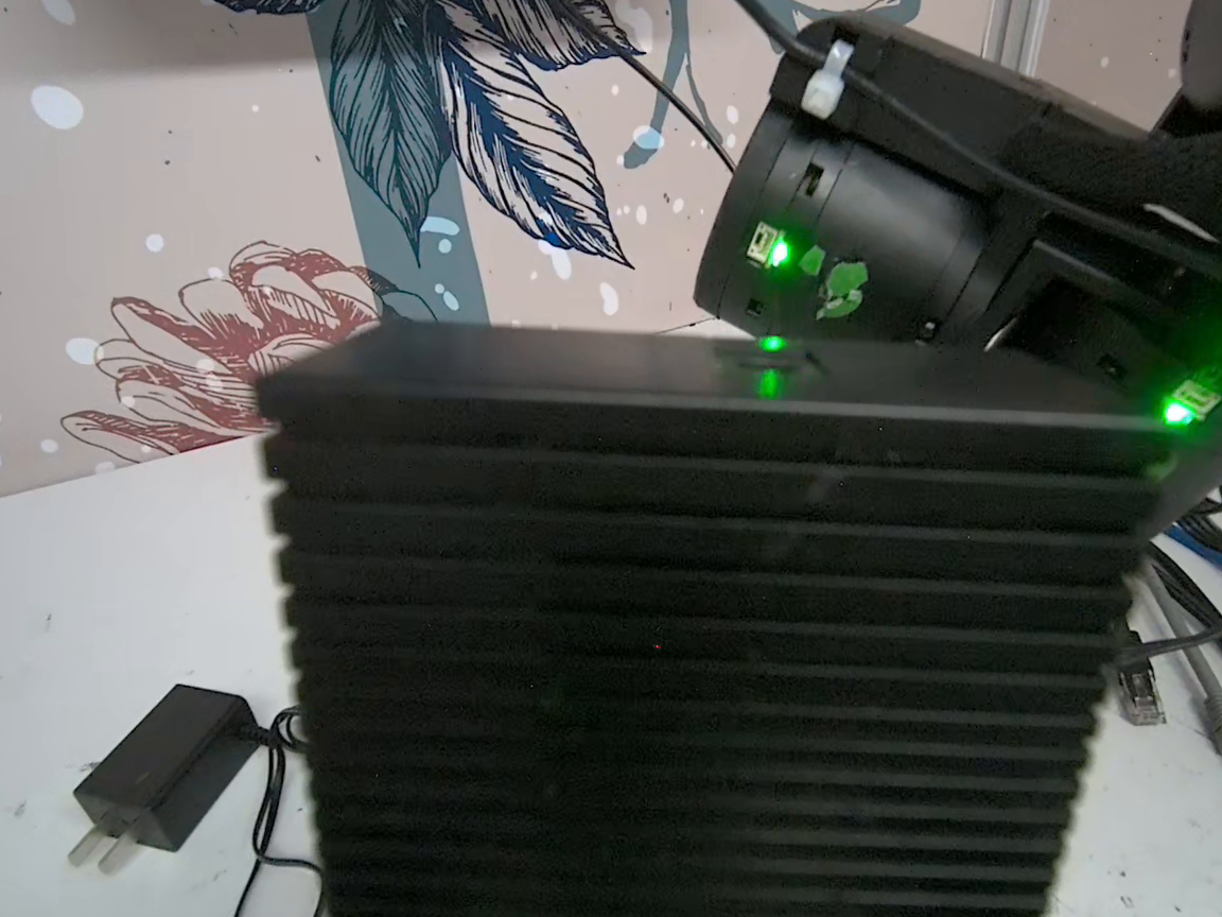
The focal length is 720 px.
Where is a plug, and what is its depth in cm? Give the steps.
Position in the image: (156, 782)
Endpoints: (118, 743), (199, 822)
Span in pixels = √((199 - 118)² + (822 - 743)²) = 113 px
True span ≈ 4.1 cm
Depth = focal length · true span / span in pixels = 720 · 4.1 / 113 = 26.1 cm
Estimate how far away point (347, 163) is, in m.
0.521
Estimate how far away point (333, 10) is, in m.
0.482
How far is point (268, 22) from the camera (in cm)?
46.7
